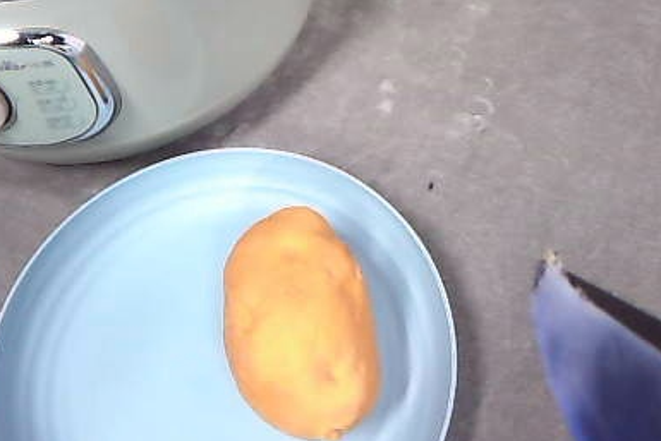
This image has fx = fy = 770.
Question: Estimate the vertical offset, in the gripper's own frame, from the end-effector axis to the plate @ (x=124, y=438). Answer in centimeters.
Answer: Shift 16.8 cm down.

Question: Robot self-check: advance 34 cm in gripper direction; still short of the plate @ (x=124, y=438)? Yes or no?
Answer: No

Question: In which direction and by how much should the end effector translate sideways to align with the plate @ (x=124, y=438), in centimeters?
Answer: For the plate @ (x=124, y=438): 6.0 cm left.

